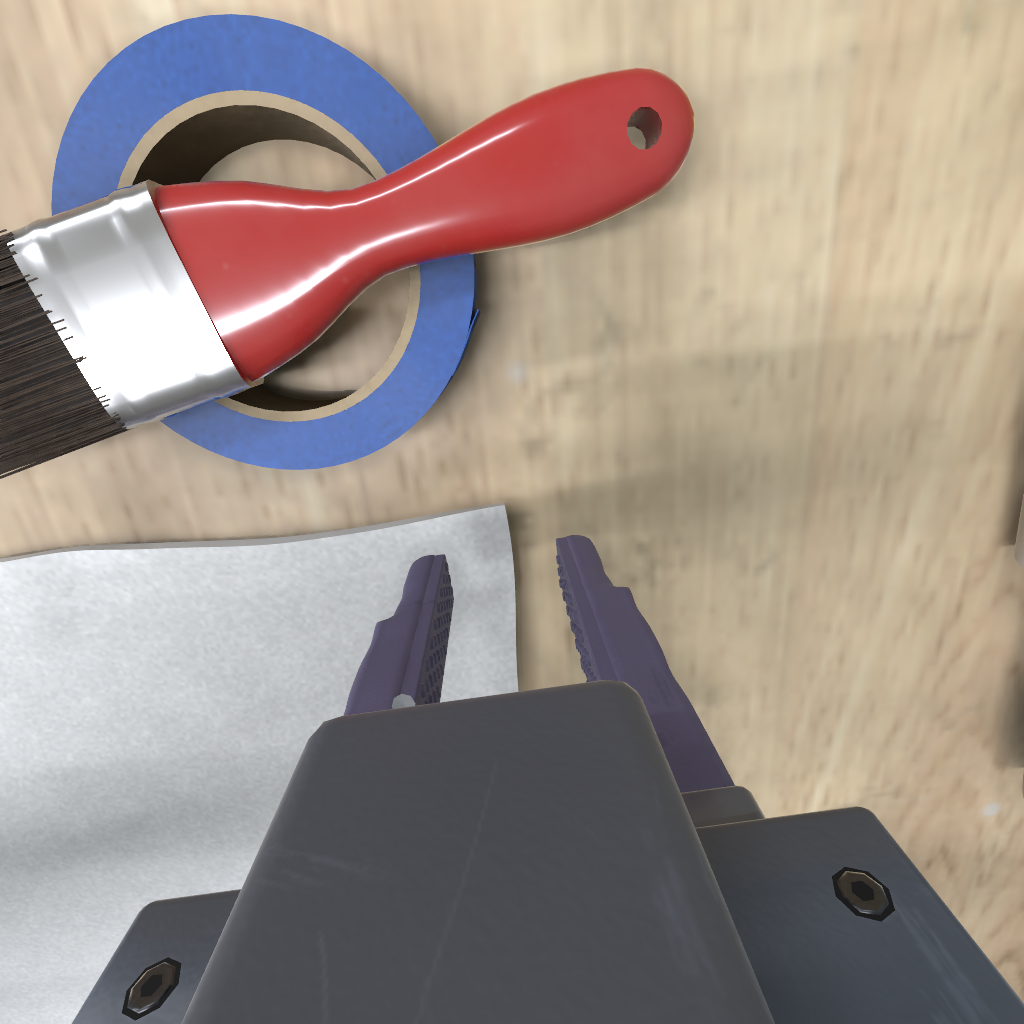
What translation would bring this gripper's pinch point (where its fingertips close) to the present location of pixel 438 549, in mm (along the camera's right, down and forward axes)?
(-25, -4, 26)

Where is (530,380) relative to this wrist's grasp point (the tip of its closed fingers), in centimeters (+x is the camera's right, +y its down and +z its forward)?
(0.9, -6.4, 1.1)

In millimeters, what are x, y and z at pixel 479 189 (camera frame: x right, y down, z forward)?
(-8, -78, 125)

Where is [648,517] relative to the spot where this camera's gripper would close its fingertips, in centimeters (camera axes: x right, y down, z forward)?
(5.5, -1.6, 2.9)

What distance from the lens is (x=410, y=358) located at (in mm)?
151

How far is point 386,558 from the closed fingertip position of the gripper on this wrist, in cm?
5.2

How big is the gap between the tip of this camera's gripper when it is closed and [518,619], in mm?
49

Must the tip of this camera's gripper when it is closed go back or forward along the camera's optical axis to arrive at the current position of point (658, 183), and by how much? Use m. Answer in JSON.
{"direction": "back", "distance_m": 0.038}

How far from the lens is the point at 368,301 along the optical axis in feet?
0.553

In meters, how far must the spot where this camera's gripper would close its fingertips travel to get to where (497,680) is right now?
0.068

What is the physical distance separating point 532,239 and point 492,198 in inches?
0.54

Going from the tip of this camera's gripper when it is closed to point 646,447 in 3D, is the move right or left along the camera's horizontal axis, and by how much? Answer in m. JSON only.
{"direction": "right", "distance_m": 0.051}

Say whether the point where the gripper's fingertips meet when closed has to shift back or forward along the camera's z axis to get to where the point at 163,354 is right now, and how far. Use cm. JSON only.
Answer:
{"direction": "back", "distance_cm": 3.4}

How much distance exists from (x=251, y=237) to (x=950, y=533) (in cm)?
26.0

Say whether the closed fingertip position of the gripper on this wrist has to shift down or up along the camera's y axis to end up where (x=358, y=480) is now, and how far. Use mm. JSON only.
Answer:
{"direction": "up", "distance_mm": 30}

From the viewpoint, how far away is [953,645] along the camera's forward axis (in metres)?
0.222

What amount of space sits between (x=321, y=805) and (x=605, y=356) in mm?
164

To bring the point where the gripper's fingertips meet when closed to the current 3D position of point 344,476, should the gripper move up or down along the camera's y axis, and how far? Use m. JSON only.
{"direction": "up", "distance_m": 0.031}

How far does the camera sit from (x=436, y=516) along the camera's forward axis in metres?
0.189

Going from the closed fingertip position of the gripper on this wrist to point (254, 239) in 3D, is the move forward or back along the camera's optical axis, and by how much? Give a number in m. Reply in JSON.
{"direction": "back", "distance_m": 0.041}
